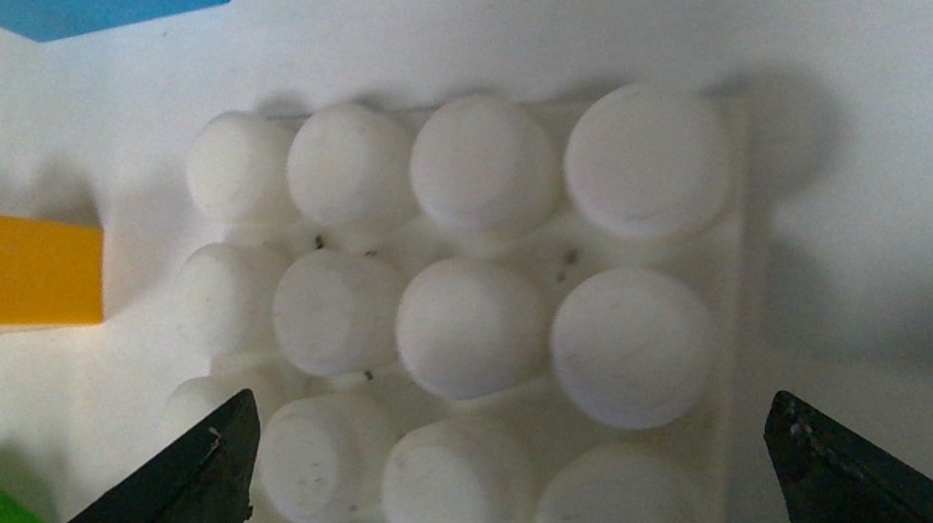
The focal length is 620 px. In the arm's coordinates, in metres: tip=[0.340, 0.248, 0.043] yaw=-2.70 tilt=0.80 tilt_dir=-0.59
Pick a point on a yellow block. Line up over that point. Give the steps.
Yellow block: pixel (21, 271)
Spot straight below the gripper: (534, 400)
Offset right in the image ≈ -0.156 m
Offset up in the image ≈ 0.030 m
Image right, in the arm's axes = (cos(yaw), sin(yaw)) = (cos(-2.70), sin(-2.70)) = (-0.904, -0.427)
Image up, in the arm's axes = (-sin(yaw), cos(yaw)) = (0.427, -0.904)
Move = offset right · image right + offset up · image up = -0.156 · (-0.904, -0.427) + 0.030 · (0.427, -0.904) = (0.154, 0.039) m
Goal = tip + move = (0.340, 0.248) + (0.154, 0.039) = (0.494, 0.287) m
Distance to move = √(0.154² + 0.039²) = 0.159 m
Lined up to begin with (within 0.02 m)? 0.159 ≥ 0.02, so no
